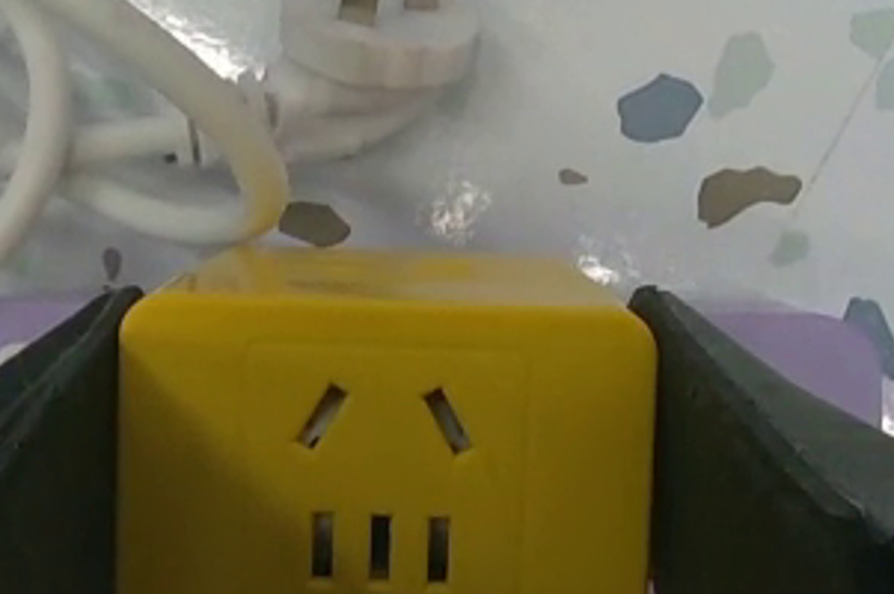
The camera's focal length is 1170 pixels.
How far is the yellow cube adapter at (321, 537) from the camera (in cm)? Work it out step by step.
Actual size ~ 5.4 cm
Edge pixels: (121, 530), (646, 550)
Size in the image = sqrt((646 - 121)**2 + (550 - 530)**2) = 525 px
Depth = focal length * actual size / size in the image = 1170 * 5.4 / 525 = 12.0 cm
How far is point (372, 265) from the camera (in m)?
0.17
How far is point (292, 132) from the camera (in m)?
0.21
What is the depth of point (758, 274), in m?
0.21
